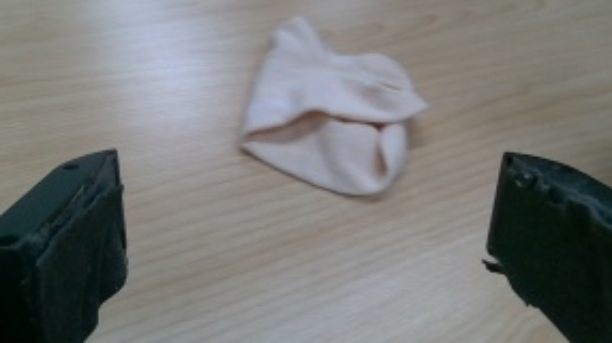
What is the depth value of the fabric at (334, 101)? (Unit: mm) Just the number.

230

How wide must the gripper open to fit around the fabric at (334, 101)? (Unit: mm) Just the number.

82

